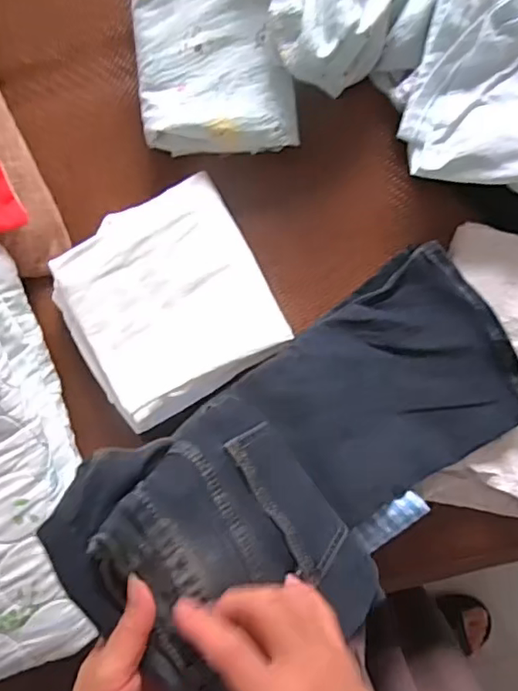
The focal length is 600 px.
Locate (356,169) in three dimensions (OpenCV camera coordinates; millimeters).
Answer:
(114, -206, 699)

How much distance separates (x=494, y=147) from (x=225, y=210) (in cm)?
30.0

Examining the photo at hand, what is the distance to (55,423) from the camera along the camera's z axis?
697 millimetres

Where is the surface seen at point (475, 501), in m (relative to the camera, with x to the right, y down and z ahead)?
(0.249, 0.179, 0.688)

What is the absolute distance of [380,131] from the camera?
0.69m

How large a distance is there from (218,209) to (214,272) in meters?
0.08

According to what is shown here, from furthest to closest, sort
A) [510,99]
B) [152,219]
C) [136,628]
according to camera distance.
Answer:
[152,219]
[510,99]
[136,628]

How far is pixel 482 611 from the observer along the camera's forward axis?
1.08 metres

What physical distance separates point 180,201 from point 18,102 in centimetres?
23.3

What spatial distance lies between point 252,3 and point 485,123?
287 millimetres

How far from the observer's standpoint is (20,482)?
601 millimetres

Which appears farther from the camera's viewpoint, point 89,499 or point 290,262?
point 290,262

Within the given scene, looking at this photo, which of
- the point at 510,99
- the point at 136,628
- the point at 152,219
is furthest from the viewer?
the point at 152,219

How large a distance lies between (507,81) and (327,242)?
250mm

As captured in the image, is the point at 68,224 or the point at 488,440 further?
the point at 68,224

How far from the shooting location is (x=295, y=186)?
70.7cm

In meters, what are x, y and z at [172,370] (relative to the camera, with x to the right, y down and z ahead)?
(-0.099, 0.029, 0.683)

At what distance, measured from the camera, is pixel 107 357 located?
0.68 m

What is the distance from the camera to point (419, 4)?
0.64m

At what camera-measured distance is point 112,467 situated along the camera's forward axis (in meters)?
0.38

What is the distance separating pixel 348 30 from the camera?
0.62m

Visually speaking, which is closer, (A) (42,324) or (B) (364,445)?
(B) (364,445)

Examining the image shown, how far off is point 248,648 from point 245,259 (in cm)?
44.7
